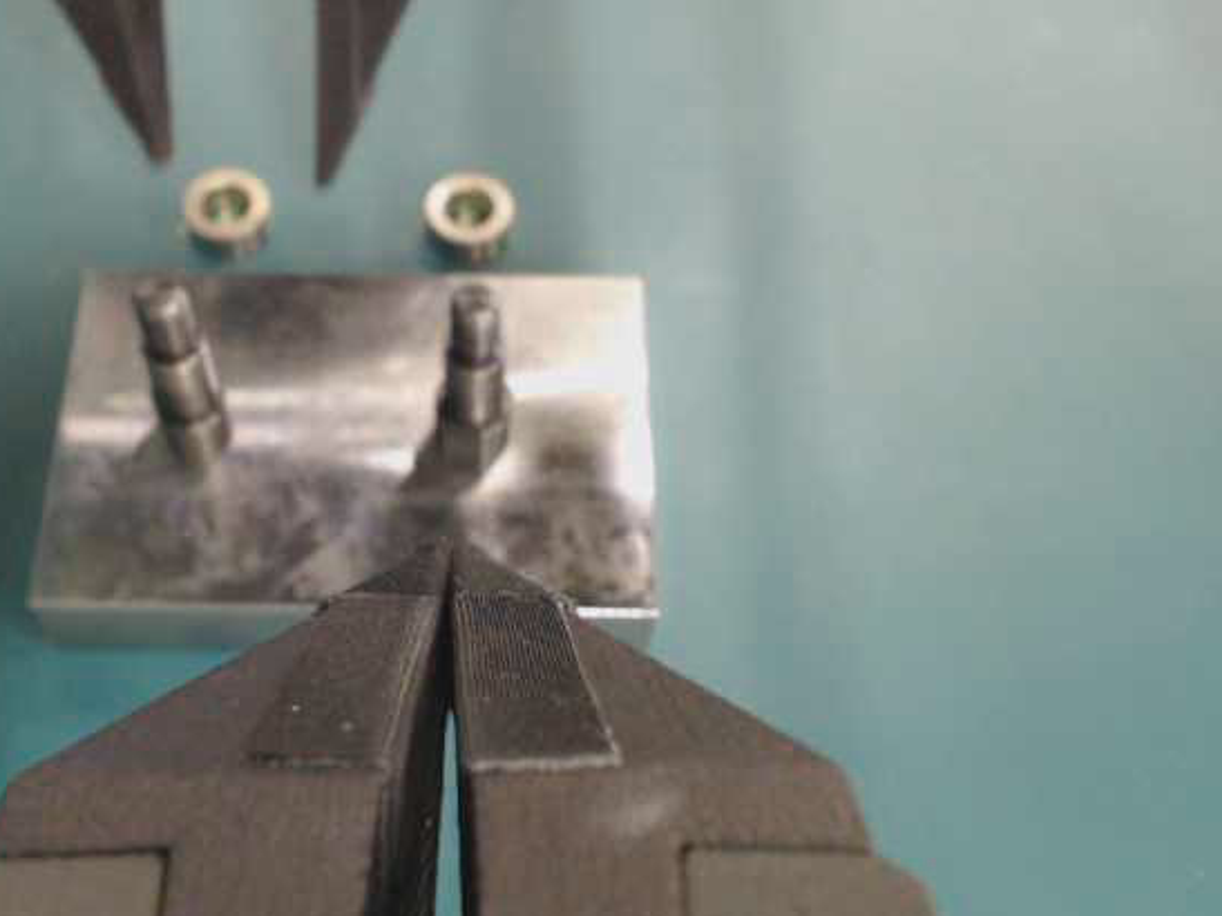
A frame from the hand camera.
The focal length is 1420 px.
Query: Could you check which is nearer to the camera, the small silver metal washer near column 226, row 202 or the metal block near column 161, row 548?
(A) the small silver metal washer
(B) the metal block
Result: (B)
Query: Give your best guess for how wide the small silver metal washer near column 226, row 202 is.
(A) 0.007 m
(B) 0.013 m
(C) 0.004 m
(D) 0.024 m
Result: (D)
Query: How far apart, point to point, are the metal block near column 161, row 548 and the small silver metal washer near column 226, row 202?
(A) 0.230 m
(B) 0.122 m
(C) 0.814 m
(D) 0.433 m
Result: (B)
